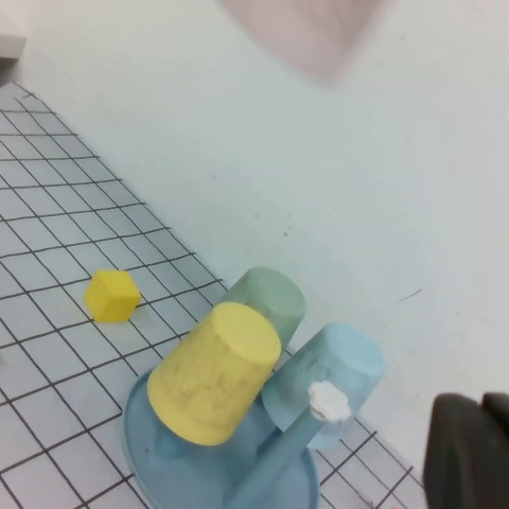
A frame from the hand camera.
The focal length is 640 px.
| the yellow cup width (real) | 2 inches |
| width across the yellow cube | 2 inches |
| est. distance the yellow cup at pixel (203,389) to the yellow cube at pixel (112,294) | 6 inches |
